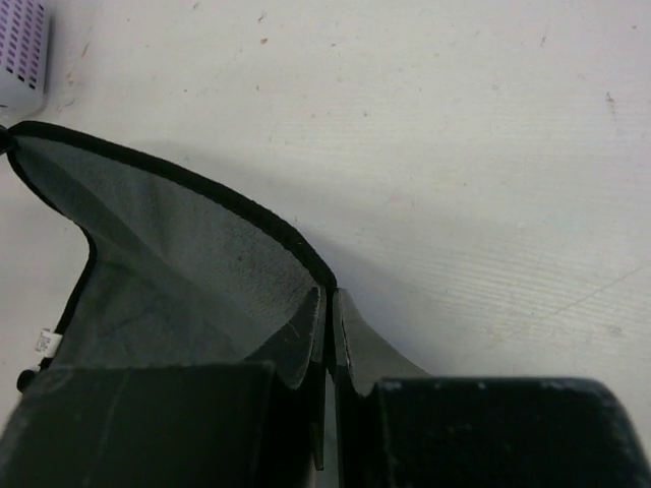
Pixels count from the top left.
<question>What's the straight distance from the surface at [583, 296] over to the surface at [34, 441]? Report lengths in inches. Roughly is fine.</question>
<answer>10 inches</answer>
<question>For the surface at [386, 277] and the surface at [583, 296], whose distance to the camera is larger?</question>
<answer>The surface at [386, 277]</answer>
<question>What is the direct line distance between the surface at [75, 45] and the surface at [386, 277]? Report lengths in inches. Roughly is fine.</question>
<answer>19 inches</answer>
